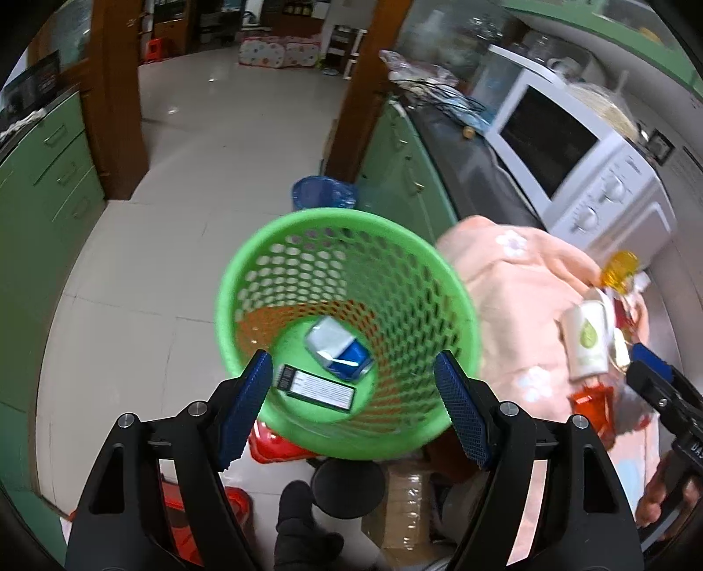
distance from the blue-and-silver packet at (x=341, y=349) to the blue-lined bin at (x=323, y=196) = 87.3 cm
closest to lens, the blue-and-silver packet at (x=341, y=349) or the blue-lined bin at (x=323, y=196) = the blue-and-silver packet
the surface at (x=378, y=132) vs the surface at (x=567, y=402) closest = the surface at (x=567, y=402)
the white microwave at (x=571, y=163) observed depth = 32.1 cm
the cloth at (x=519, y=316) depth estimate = 26.6 cm
